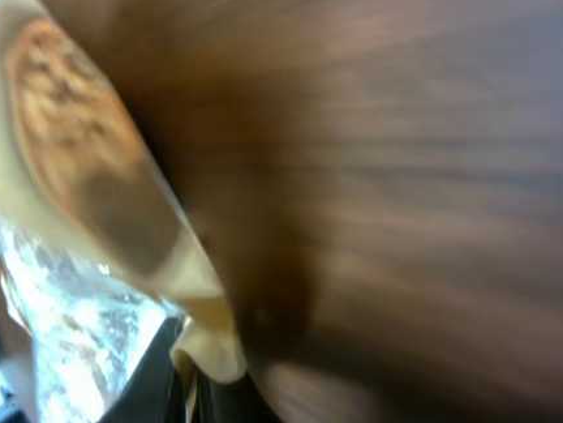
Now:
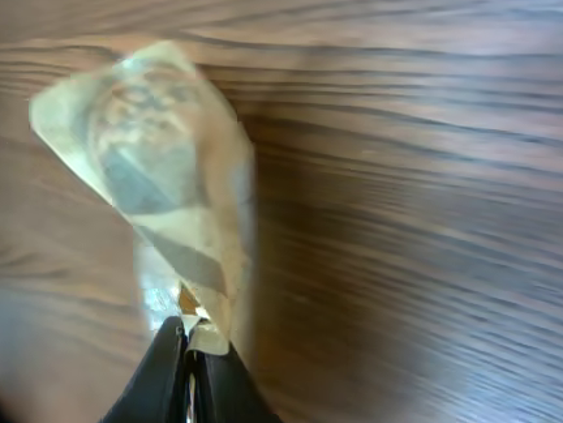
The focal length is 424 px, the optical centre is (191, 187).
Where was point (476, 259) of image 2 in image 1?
out of view
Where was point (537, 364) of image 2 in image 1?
out of view
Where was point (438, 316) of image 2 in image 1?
out of view
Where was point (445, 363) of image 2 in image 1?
out of view
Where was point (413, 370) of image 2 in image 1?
out of view
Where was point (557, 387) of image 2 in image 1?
out of view
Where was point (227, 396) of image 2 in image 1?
on the gripper
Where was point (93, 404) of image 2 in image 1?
out of view
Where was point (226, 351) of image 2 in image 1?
on the gripper
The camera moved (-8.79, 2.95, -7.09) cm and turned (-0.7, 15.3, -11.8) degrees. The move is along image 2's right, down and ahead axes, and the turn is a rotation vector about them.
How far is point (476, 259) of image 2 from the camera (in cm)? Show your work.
Same point in image 1: out of view, so can't triangulate
Estimated depth ≈ 14.4 cm
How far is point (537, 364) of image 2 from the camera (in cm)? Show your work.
Same point in image 1: out of view, so can't triangulate
Estimated depth ≈ 13.8 cm
